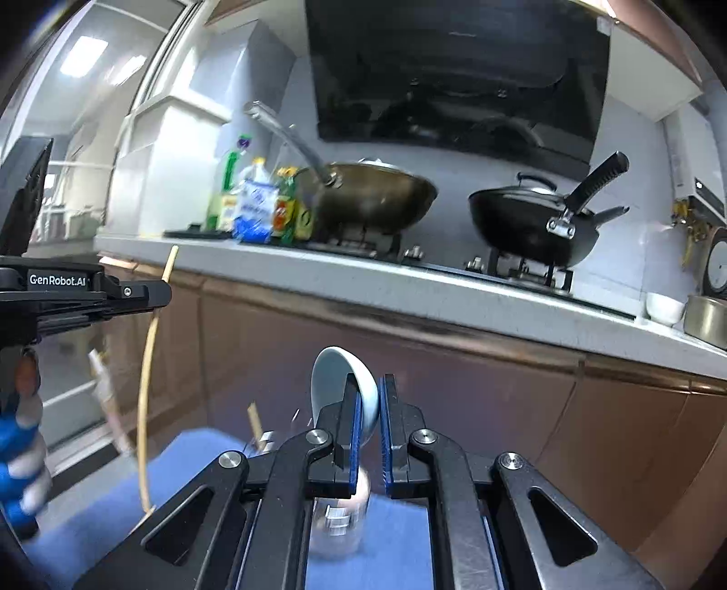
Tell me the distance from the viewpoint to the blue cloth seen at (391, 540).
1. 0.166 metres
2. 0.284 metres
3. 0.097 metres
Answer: 2.
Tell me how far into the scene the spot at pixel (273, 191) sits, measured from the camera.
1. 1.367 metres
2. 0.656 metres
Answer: 2.
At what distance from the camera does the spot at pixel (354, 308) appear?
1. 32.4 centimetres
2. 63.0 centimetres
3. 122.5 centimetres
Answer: 1.
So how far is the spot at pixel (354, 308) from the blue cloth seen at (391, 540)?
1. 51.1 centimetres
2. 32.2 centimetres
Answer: 2.
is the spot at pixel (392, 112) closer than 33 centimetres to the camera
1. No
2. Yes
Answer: 1.
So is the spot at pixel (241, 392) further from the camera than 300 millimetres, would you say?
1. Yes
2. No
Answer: 1.
